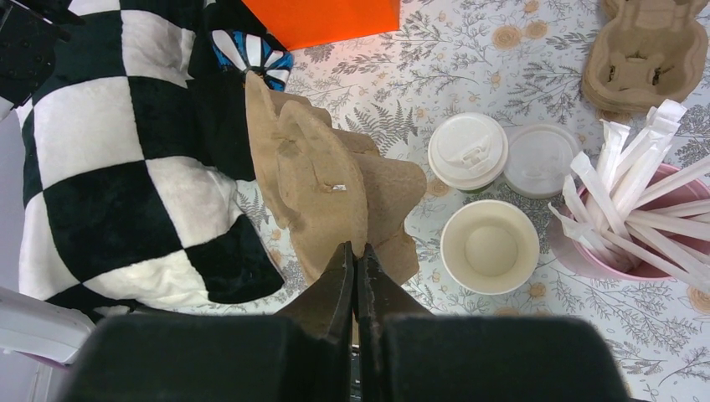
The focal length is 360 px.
the point at x=189, y=250 distance from viewpoint: 54 cm
depth reading for the point at x=542, y=227: 47 cm
the point at x=344, y=249 z-depth: 13 cm
est. distance the point at x=344, y=249 to the point at x=189, y=250: 48 cm
the point at x=541, y=69 observed depth: 50 cm
the point at x=693, y=352 depth estimate: 40 cm
est. distance the point at x=381, y=183 to the point at x=661, y=188: 30 cm
the point at x=381, y=183 distance from lens: 16 cm
